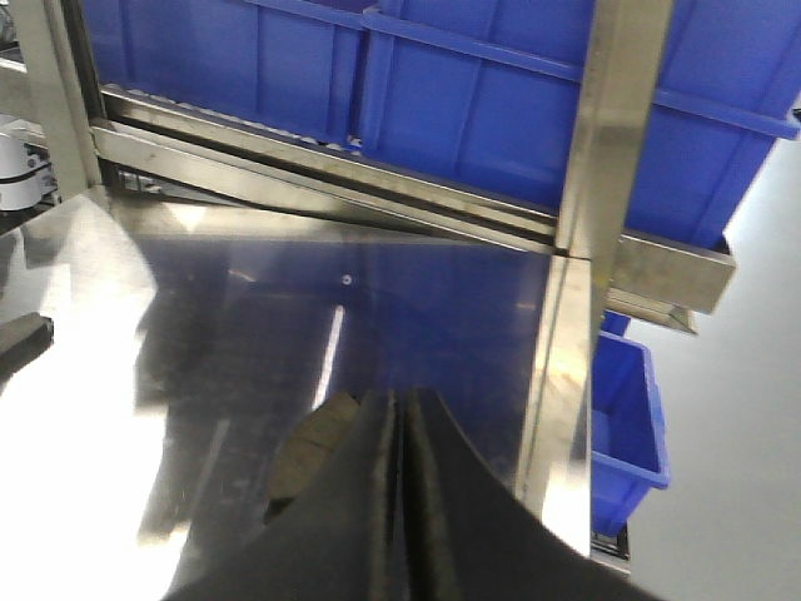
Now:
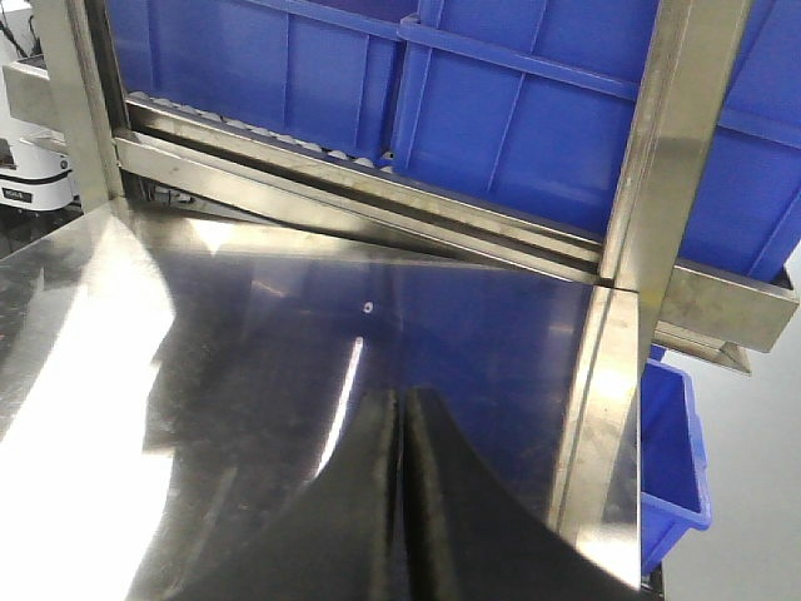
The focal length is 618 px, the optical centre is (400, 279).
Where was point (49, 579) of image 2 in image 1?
[60, 516]
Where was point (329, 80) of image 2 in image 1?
[298, 69]
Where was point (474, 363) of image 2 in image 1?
[441, 325]
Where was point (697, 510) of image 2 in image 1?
[657, 470]
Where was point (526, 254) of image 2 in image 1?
[488, 229]
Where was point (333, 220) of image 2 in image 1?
[306, 201]
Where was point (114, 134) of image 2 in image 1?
[91, 124]
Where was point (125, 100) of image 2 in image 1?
[101, 91]
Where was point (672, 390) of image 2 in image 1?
[634, 362]
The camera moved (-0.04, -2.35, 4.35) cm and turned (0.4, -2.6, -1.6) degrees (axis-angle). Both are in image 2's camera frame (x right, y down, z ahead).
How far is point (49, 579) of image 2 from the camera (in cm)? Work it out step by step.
In image 1: (60, 516)
Lens distortion: small
Without the rotation = (60, 516) rotated by (-0.4, 2.6, 1.6) degrees = (89, 506)
Shift in y = 506 - 579 = -73 px
Pixels from centre = 506 - 279 = 227 px
Depth = (focal length * move down - pixels from centre * move ahead) / shift = (618 * (-2.35) - 227 * 4.35) / (-73) = (-1452.3 - 987.45) / (-73) = -2439.75 / (-73) = 33.4 cm
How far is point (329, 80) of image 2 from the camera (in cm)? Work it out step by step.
In image 1: (298, 69)
Lens distortion: small
Without the rotation = (298, 69) rotated by (-0.4, 2.6, 1.6) degrees = (333, 73)
Shift in y = 73 - 80 = -7 px, too small to triangulate
Depth: about 74.7 cm
